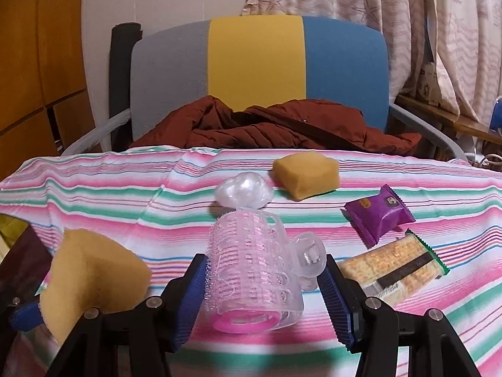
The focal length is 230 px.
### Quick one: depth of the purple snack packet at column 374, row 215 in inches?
~7.4 inches

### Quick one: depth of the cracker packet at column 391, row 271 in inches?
~5.6 inches

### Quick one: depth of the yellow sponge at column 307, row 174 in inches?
~9.1 inches

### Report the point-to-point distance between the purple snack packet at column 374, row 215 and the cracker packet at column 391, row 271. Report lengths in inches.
~2.4 inches

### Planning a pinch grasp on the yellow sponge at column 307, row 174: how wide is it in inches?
~2.7 inches

